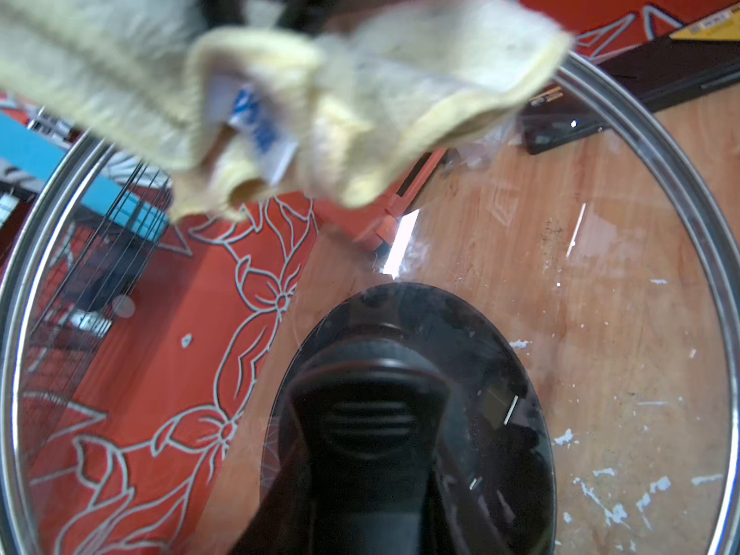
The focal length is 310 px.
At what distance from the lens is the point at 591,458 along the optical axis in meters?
0.271

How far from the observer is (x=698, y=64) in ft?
1.052

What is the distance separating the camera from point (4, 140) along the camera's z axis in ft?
0.819

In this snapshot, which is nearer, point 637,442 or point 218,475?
point 637,442

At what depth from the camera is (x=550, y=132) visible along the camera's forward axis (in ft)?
1.295

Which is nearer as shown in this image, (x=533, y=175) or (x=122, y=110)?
(x=122, y=110)

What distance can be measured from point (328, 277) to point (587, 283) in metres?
0.390

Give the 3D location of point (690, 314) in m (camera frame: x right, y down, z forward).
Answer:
(0.278, 0.030, 0.269)

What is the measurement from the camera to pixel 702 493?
0.229m

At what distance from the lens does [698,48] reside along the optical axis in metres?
0.326

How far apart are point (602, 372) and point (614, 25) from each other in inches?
18.82

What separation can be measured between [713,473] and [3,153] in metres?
0.596

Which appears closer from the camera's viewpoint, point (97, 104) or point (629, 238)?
point (97, 104)

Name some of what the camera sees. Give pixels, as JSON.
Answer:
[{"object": "cloth", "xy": [354, 96]}]

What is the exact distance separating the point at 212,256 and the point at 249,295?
0.305ft

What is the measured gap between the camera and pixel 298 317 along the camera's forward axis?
576mm

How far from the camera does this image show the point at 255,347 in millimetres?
590

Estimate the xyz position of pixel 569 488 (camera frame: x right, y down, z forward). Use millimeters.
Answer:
(172, 170, 272)
